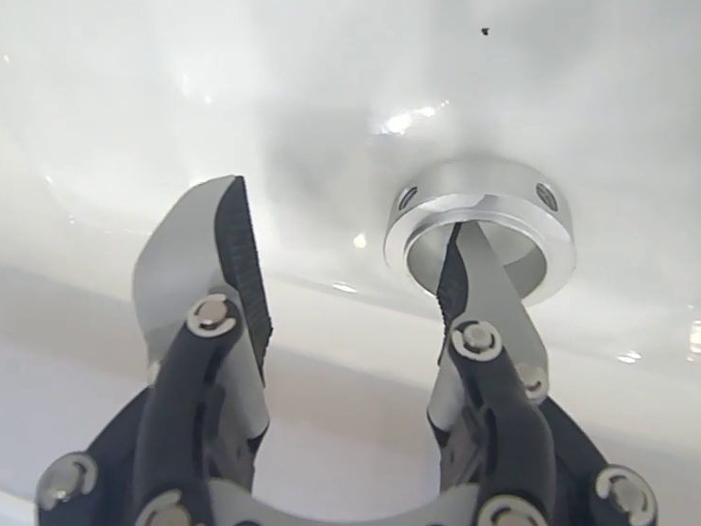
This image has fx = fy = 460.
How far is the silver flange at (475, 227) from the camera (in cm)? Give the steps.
Real size ~ 4.4 cm
Edge pixels: (390, 218), (572, 238)
Apparent size = sqrt((572 - 390)**2 + (238 - 218)**2) = 183 px
Distance = focal length * real size / apparent size = 460 * 4.4 / 183 = 11.1 cm
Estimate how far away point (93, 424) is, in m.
0.145
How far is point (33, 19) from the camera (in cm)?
11.6
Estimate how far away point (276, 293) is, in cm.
18.1
